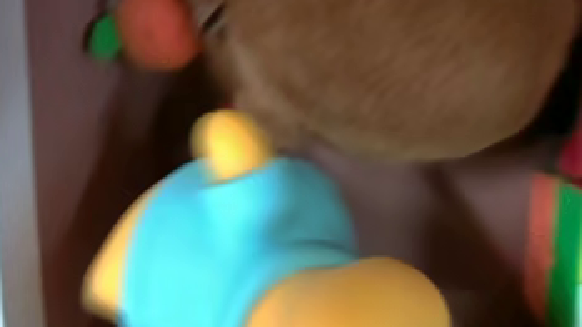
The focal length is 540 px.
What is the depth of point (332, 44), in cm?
10.8
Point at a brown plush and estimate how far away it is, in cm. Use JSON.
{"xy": [389, 39], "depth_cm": 10.6}
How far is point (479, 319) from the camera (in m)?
0.20
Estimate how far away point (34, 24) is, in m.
0.11
